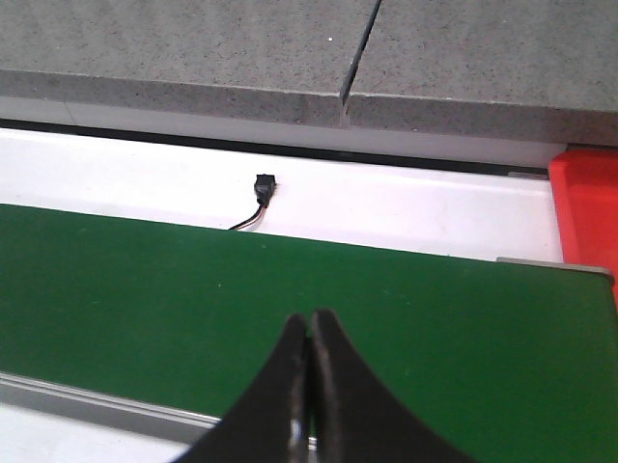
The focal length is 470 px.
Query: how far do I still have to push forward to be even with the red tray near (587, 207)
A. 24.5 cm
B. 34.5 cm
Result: B. 34.5 cm
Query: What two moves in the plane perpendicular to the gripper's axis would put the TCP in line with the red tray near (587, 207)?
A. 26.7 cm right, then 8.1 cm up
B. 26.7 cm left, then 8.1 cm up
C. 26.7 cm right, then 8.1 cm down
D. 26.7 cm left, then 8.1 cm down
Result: C. 26.7 cm right, then 8.1 cm down
